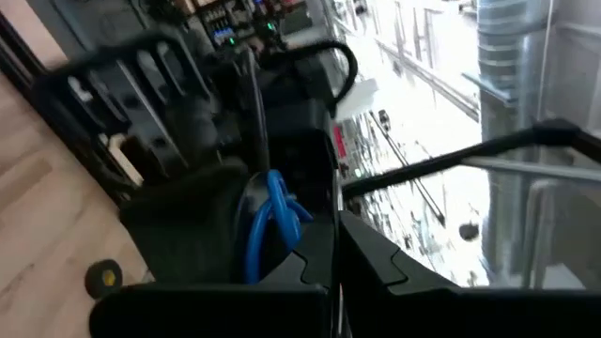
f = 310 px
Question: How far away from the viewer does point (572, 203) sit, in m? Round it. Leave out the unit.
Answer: 2.14

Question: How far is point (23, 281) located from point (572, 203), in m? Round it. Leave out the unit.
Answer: 2.89

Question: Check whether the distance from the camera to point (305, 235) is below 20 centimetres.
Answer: Yep

